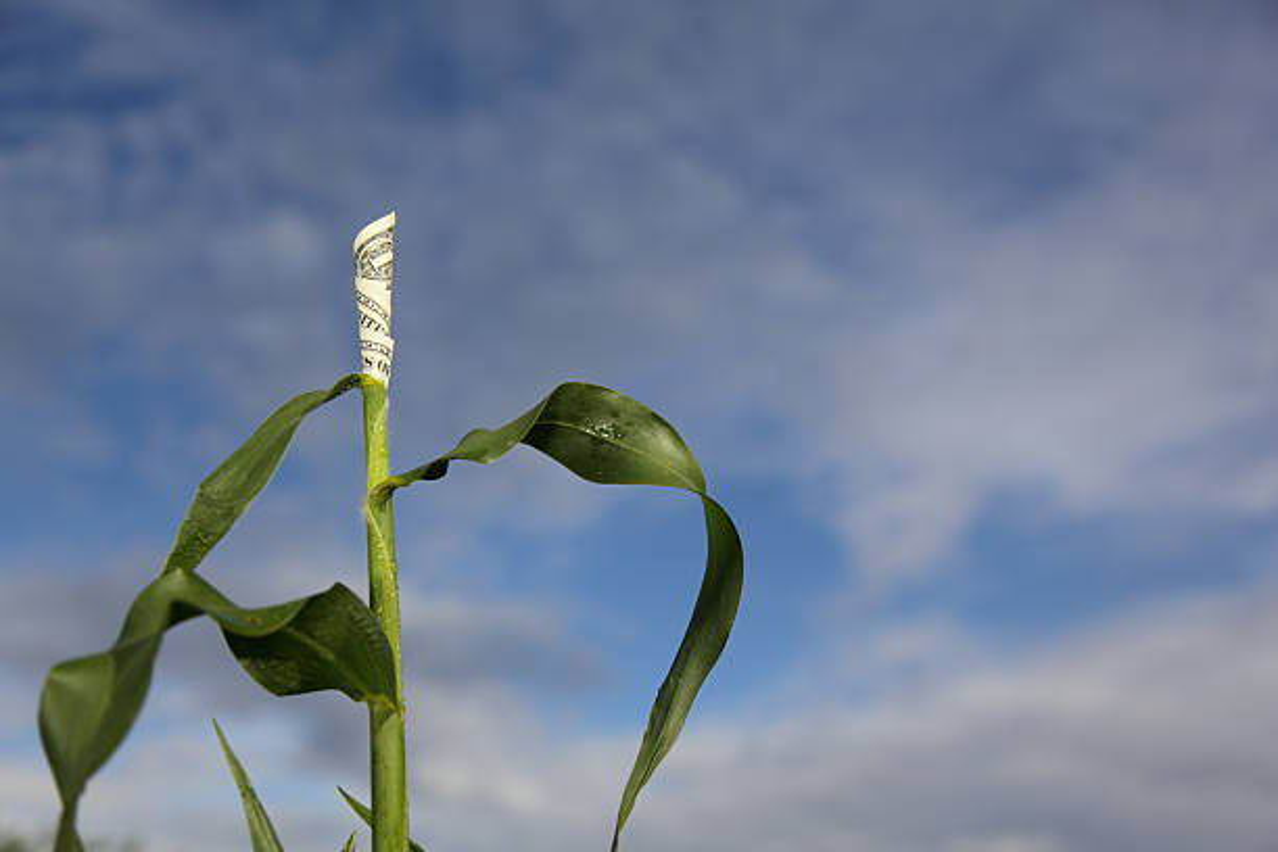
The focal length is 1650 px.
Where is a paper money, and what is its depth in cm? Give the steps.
Position in the image: (374, 295)
Edges: (374, 222), (374, 376)
Size in pixels = 376 - 222 = 154 px
Actual size ≈ 7.6 cm
Depth = focal length · actual size / size in pixels = 1650 · 7.6 / 154 = 81.4 cm
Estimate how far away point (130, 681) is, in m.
0.591
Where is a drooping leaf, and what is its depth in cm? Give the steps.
Position in the image: (243, 477)
Edges: (163, 571), (351, 374)
Size in pixels = √((351 - 163)² + (571 - 374)²) = 272 px
Actual size ≈ 12.1 cm
Depth = focal length · actual size / size in pixels = 1650 · 12.1 / 272 = 73.4 cm
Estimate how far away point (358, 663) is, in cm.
68.6
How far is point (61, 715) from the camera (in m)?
0.589
